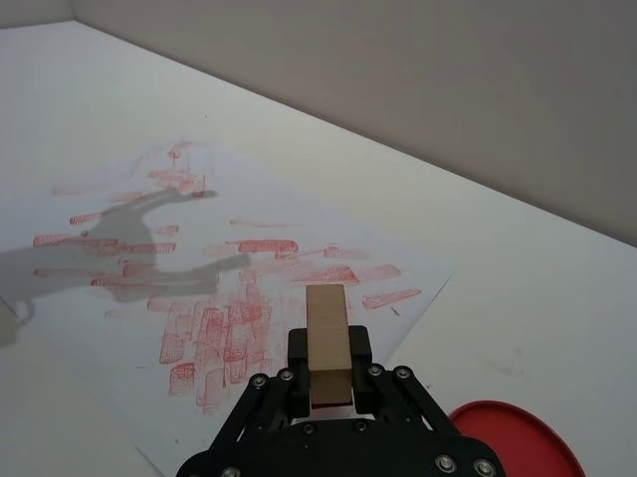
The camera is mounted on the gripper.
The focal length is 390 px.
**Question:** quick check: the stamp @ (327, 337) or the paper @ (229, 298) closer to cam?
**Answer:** the stamp

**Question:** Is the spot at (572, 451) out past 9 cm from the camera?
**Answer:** yes

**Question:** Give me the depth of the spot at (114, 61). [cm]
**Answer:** 55.4 cm

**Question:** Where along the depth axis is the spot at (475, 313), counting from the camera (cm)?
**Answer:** 25.5 cm

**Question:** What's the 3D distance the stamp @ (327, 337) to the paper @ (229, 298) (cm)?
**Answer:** 10.7 cm

